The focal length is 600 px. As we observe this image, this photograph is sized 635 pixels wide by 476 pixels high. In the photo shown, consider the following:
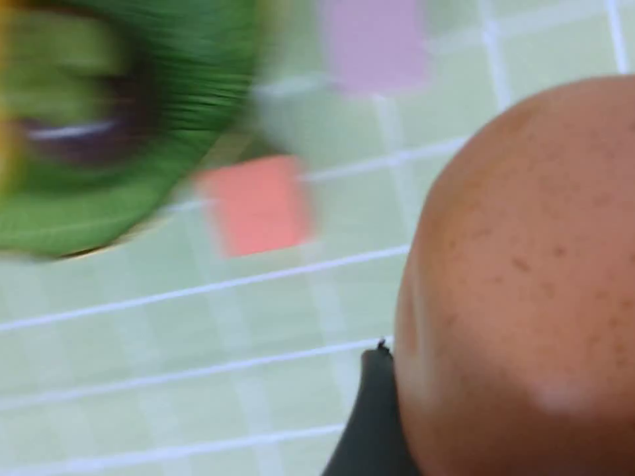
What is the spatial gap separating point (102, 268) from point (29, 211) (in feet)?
0.145

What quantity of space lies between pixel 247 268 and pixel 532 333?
21.3 centimetres

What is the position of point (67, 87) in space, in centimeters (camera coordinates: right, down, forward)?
(-9.6, -5.8, 23.2)

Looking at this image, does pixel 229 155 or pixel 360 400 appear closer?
pixel 360 400

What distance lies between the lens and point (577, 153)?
7.8 cm

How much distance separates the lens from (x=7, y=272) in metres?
0.292

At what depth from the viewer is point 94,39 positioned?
237 millimetres

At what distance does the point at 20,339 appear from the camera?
0.297 m

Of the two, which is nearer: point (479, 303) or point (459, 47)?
point (479, 303)

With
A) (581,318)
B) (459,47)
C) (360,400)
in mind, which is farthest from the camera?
(459,47)

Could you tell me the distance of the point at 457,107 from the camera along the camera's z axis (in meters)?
0.258

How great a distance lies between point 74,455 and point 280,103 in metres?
0.205

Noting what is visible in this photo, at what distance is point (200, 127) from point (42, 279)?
11.3cm

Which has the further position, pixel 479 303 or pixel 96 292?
pixel 96 292

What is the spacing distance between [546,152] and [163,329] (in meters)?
0.239

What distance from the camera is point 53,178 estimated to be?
0.249 meters

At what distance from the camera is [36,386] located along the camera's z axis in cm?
30.0

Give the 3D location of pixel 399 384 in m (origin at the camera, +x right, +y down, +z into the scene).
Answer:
(0.013, 0.023, 0.093)

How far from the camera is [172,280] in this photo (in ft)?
0.930

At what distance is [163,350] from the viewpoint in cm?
28.9

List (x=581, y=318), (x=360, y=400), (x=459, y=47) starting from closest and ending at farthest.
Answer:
1. (x=581, y=318)
2. (x=360, y=400)
3. (x=459, y=47)

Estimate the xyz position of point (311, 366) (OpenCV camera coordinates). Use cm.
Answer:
(-0.3, 6.1, 28.2)

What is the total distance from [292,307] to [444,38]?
0.136 metres
